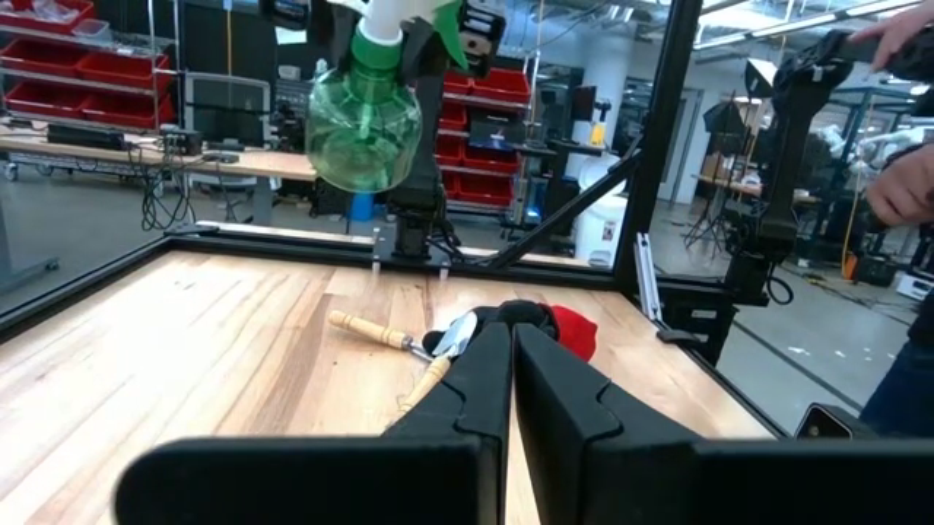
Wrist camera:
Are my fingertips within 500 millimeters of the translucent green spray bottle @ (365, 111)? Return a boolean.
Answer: True
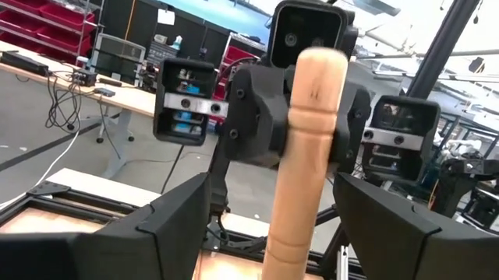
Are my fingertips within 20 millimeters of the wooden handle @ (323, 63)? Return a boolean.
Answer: False
